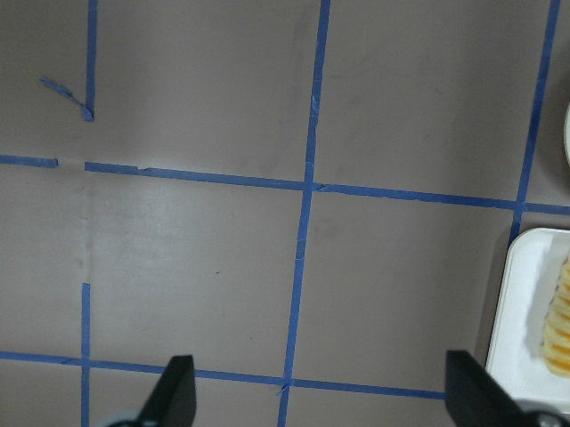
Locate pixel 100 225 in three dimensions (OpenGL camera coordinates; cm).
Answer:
(-21.2, -1.4, -47.1)

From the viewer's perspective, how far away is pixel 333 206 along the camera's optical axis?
0.465 metres

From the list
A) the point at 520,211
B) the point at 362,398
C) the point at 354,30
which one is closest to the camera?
the point at 354,30

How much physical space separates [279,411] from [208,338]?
0.416 feet

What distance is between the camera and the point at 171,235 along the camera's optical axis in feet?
1.550

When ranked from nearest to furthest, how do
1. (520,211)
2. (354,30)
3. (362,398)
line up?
(354,30)
(520,211)
(362,398)

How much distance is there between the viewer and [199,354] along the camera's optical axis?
19.60 inches

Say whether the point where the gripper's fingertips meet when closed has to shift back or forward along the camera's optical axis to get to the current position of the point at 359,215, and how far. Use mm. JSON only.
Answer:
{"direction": "forward", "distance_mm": 306}

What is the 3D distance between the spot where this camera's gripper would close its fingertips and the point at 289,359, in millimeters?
357

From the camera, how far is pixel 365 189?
1.513 feet

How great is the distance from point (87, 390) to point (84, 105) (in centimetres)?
34.2

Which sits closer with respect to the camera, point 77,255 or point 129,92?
point 129,92

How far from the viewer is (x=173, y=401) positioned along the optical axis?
0.119 meters

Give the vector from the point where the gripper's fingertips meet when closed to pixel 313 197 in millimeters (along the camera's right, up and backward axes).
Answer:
(19, 76, -303)

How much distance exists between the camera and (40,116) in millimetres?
451

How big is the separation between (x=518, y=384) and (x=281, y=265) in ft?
1.053

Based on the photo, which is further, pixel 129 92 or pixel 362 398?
pixel 362 398

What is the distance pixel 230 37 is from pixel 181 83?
0.071 meters

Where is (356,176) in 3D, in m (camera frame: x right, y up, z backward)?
(0.077, 0.041, -0.459)

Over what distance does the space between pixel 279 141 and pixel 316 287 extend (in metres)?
0.173

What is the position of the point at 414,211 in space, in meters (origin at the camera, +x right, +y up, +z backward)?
(0.143, 0.003, -0.464)

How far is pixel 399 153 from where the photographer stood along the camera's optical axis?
1.489 feet

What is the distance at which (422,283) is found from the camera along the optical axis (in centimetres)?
47.8

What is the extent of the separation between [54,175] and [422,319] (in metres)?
0.451

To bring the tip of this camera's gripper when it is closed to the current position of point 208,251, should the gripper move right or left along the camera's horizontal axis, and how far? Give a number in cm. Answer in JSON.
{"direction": "left", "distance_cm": 10.1}

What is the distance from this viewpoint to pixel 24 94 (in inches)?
17.63

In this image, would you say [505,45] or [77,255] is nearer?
[505,45]
